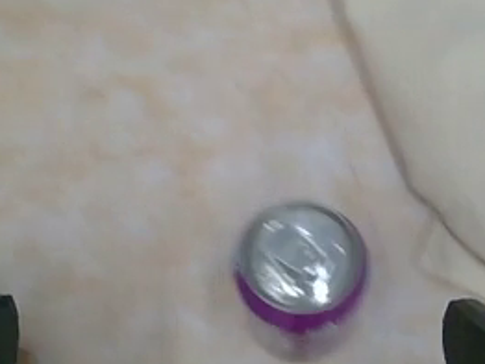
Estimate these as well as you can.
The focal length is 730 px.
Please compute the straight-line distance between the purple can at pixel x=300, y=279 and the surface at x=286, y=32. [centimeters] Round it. Roughly 24 centimeters.
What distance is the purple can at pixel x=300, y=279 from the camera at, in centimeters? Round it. Roughly 33 centimeters.
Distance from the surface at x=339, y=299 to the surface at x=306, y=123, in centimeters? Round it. Roughly 19 centimeters.
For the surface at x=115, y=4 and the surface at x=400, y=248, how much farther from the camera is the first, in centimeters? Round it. Roughly 9 centimeters.
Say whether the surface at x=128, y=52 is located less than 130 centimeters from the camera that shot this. Yes.
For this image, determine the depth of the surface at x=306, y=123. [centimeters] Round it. Roughly 49 centimeters.
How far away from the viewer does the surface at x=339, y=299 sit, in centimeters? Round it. Roughly 33 centimeters.
